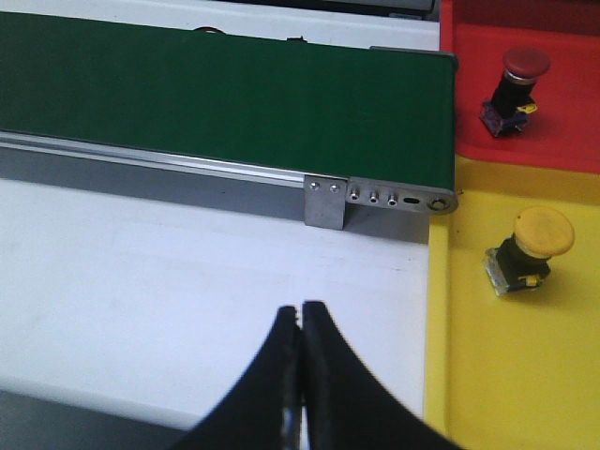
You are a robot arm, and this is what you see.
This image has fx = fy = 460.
Prompt: To push the red tray at pixel (561, 135) aside, should the gripper travel along the left or right part of the frame?
Response: right

Prompt: If the gripper moved left, as seen from its wrist camera, would that carry it toward the red button at pixel (523, 61)?
Response: no

Prompt: Are both of these false from the camera's view: 'the yellow button at pixel (545, 234) is left of the gripper' and 'the gripper is right of the yellow button at pixel (545, 234)'?
Response: yes

